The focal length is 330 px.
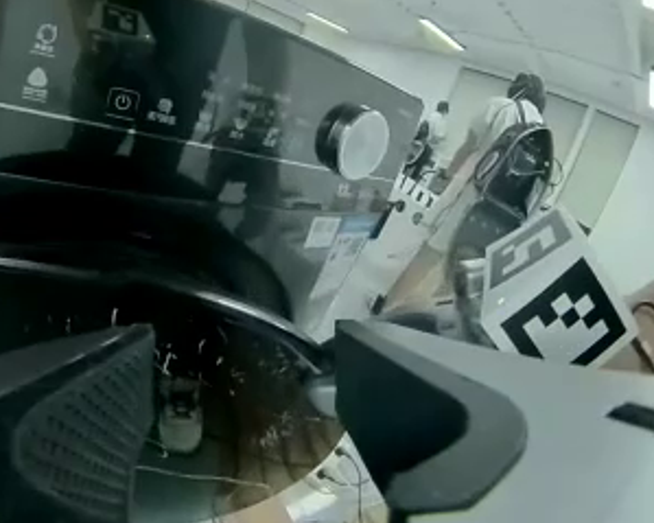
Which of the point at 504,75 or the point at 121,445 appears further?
the point at 504,75

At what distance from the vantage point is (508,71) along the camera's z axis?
5.10 meters

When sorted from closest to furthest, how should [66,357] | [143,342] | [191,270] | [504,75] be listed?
1. [66,357]
2. [143,342]
3. [191,270]
4. [504,75]

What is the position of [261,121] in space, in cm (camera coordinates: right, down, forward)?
(-4.5, -9.8, 21.6)

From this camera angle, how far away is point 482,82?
5267mm

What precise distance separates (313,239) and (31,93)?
26.7 centimetres

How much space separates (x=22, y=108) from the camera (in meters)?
0.12

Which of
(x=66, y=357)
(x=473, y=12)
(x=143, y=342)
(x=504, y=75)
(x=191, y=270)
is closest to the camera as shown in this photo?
(x=66, y=357)

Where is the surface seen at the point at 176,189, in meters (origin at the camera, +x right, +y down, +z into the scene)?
(-0.103, -0.047, 0.208)

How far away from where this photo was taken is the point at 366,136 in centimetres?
27.1

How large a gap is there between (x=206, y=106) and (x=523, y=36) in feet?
17.63

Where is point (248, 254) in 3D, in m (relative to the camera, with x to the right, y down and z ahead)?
(-0.068, -0.004, 0.289)

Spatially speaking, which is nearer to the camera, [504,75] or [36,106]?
[36,106]

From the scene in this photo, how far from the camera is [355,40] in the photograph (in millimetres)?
5886

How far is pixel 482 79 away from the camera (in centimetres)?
525.4

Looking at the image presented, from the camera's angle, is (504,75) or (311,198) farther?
(504,75)

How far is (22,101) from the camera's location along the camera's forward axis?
0.381 ft

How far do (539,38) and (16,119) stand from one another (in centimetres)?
540.2

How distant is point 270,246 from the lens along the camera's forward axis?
29.8cm

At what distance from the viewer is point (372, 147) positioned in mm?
284

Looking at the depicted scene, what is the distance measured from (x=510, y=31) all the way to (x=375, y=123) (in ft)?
17.16

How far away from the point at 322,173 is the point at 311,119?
5.6 centimetres

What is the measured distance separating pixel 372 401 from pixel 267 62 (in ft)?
0.66
